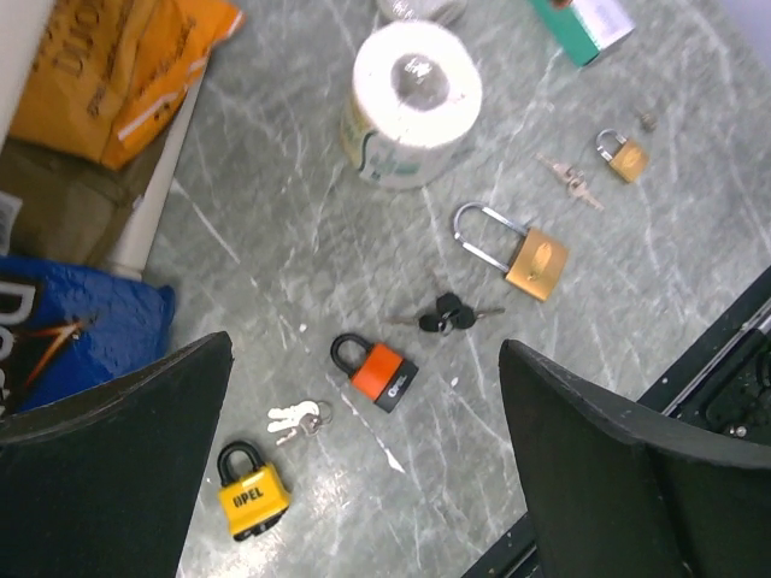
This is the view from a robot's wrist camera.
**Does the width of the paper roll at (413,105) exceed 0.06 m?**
yes

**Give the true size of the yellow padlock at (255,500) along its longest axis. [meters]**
0.070 m

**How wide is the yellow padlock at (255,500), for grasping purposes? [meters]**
0.045 m

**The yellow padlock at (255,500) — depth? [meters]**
0.354 m

